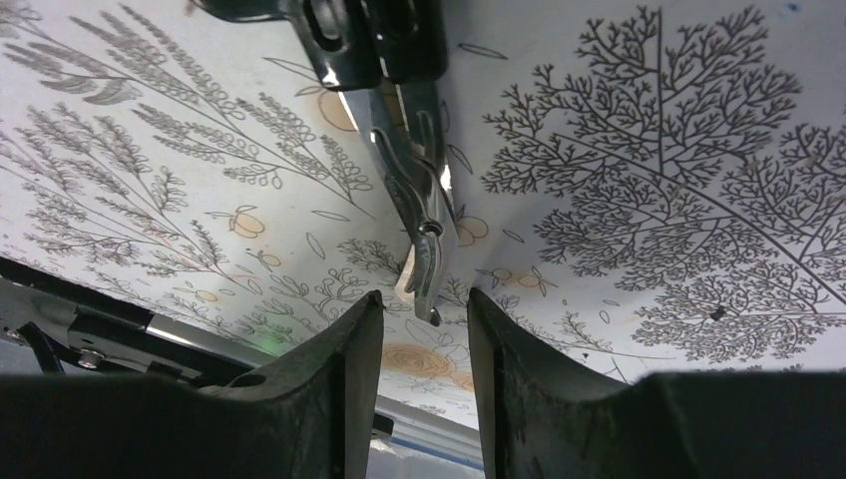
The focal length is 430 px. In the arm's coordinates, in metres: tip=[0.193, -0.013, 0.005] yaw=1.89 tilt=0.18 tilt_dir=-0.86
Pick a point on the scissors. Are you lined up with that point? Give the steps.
Scissors: pixel (374, 40)
Where the gripper would land: (424, 297)
Offset right in the image: about -0.008 m
Offset up in the image: about 0.091 m
Image right, in the arm's axes = (cos(yaw), sin(yaw)) = (cos(1.89), sin(1.89)) = (-0.314, 0.949)
Image up, in the arm's axes = (-sin(yaw), cos(yaw)) = (-0.949, -0.314)
Move = offset right * image right + offset up * image up = -0.008 * (-0.314, 0.949) + 0.091 * (-0.949, -0.314) = (-0.084, -0.036) m
Target = tip + move = (0.193, -0.013) + (-0.084, -0.036) = (0.109, -0.049) m
Distance to move = sqrt((-0.084)^2 + (-0.036)^2) = 0.091 m
Lined up (within 0.02 m)? 0.091 >= 0.02, so no
